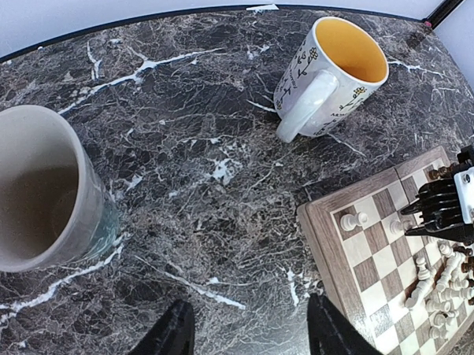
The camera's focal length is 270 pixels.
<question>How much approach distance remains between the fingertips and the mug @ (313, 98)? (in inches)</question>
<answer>6.0in.</answer>
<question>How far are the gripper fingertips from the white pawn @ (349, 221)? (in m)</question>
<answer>0.194m.</answer>
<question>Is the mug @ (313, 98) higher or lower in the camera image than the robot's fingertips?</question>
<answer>Higher.</answer>
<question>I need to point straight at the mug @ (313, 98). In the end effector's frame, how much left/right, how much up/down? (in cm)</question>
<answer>Right 5.3cm, up 5.2cm.</answer>
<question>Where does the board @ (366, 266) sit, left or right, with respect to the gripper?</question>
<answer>Right.</answer>
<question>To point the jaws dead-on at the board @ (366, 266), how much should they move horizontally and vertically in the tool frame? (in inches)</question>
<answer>Right 5.0in, down 4.5in.</answer>
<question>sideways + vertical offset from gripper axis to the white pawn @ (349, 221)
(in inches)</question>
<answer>Right 4.0in, down 2.7in.</answer>
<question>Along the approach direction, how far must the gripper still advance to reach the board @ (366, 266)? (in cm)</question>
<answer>13.0cm.</answer>
